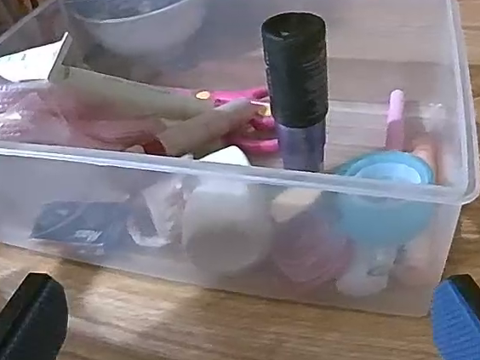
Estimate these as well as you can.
1. Would you say the blue round case or the black cap is farther from the camera?
A: the blue round case
B: the black cap
B
2. With the gripper opened to 0.5 inches, will the black cap fit between the fingers?
A: No
B: Yes
A
3. How long is the black cap in actual size?
A: 1.9 inches
B: 4.0 inches
A
